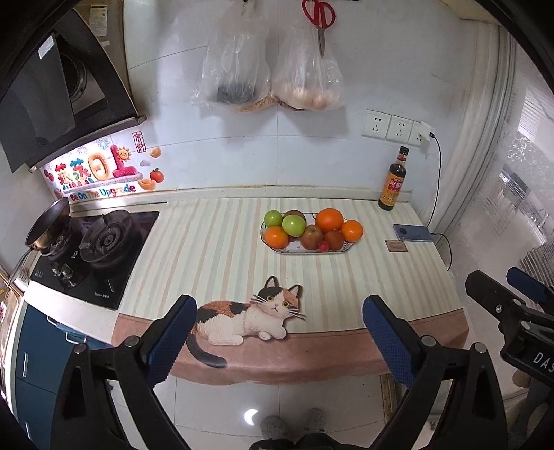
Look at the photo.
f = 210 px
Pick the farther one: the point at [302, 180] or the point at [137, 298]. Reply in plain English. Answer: It's the point at [302, 180].
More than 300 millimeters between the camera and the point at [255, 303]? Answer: Yes
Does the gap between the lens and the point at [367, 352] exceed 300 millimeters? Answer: Yes
